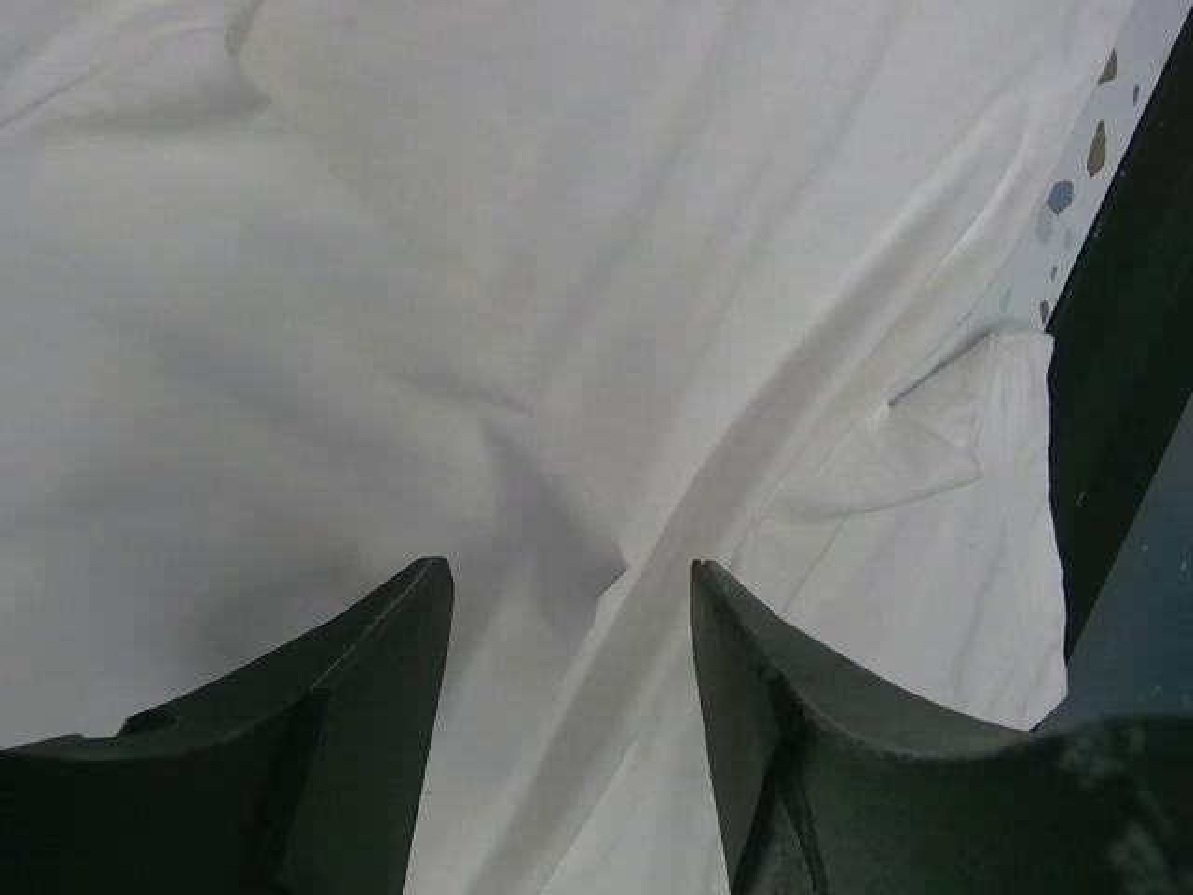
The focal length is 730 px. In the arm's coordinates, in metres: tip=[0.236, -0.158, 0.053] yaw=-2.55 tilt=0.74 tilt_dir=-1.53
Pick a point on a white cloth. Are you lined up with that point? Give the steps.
White cloth: at (515, 288)
Going straight down, the gripper lands at: (497, 511)
Offset right in the image ≈ 0.006 m
Offset up in the image ≈ 0.056 m
Image right, in the arm's axes = (cos(yaw), sin(yaw)) = (cos(-2.55), sin(-2.55)) = (-0.830, -0.558)
Image up, in the arm's axes = (-sin(yaw), cos(yaw)) = (0.558, -0.830)
Move = offset right × image right + offset up × image up = 0.006 × (-0.830, -0.558) + 0.056 × (0.558, -0.830) = (0.026, -0.050) m
New position = tip + move = (0.236, -0.158) + (0.026, -0.050) = (0.262, -0.208) m
Distance to move = √(0.026² + (-0.050)²) = 0.056 m
Lined up (within 0.02 m)? 0.056 ≥ 0.02, so no
